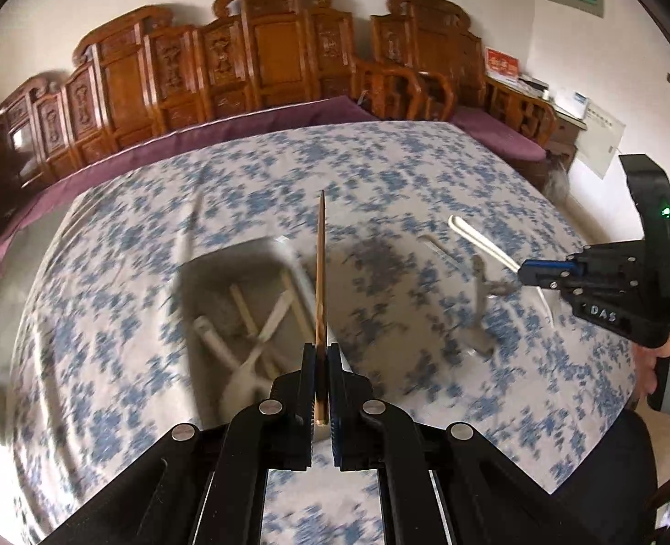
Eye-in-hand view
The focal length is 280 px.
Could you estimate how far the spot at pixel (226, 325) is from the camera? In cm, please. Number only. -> 27.9
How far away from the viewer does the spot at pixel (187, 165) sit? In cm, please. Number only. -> 51.6
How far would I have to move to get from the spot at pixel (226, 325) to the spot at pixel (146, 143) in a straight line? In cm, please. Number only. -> 110.5
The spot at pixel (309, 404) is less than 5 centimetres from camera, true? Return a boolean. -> False
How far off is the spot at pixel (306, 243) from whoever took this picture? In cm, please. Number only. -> 36.5
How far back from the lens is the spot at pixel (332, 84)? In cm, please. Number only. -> 109.2
